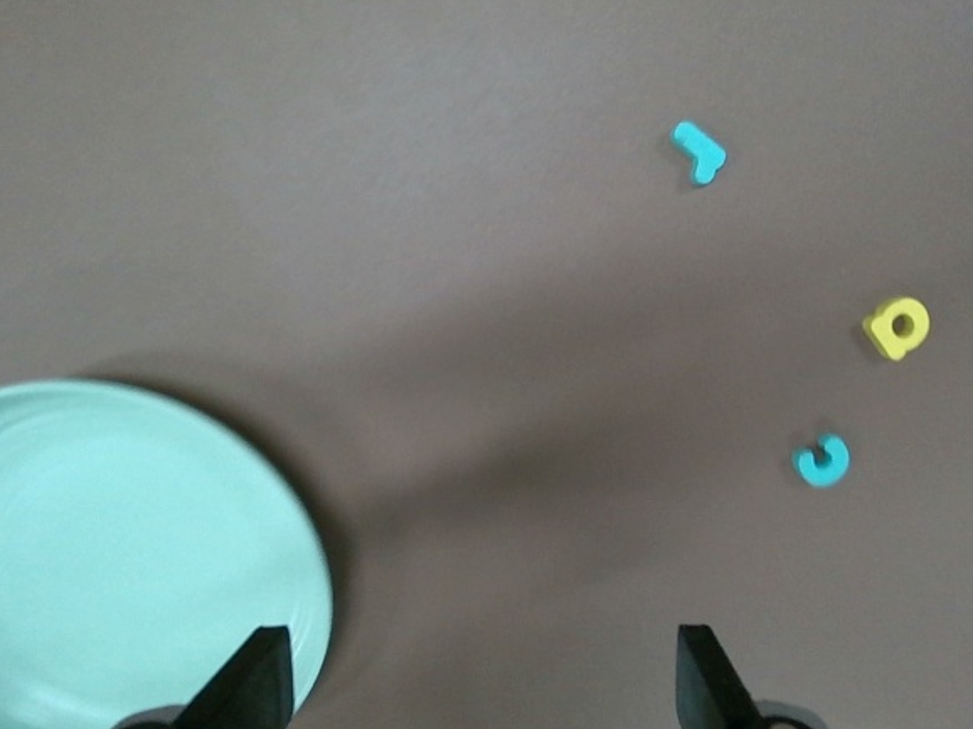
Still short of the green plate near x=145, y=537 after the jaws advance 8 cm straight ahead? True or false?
true
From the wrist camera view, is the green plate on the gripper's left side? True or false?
true
